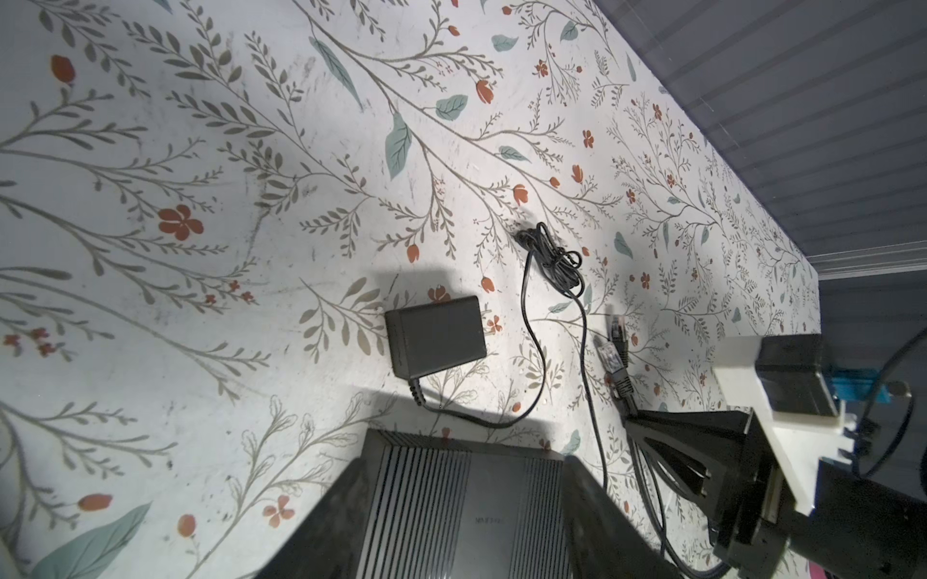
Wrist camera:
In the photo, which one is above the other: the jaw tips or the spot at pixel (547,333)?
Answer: the spot at pixel (547,333)
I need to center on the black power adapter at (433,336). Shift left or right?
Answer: left
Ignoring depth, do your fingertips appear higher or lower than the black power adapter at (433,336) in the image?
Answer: lower
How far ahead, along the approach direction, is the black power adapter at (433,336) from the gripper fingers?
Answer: 82 mm
